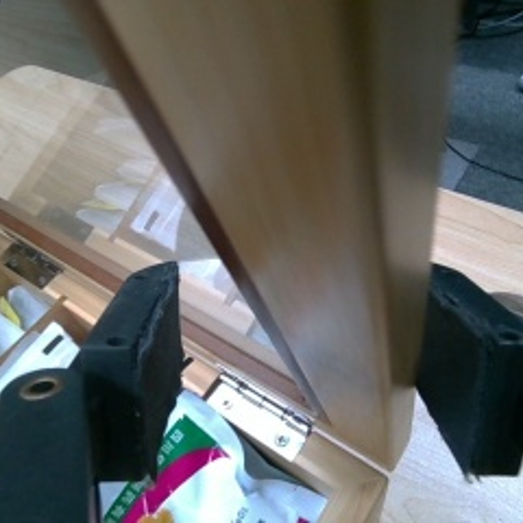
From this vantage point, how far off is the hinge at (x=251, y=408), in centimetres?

16.5

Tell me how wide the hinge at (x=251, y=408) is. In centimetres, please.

1.5

